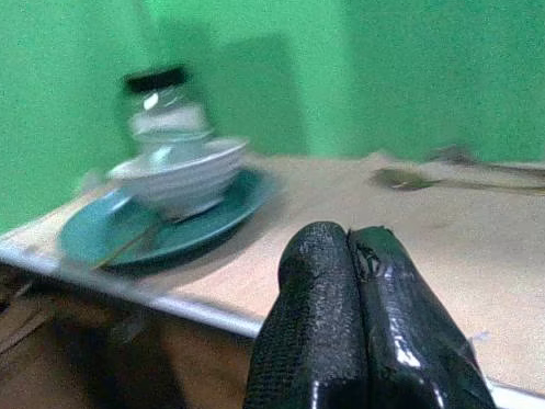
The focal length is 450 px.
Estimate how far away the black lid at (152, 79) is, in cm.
62.3
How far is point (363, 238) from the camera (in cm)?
8.5
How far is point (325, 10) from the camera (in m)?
0.533
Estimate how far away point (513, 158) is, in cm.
50.5
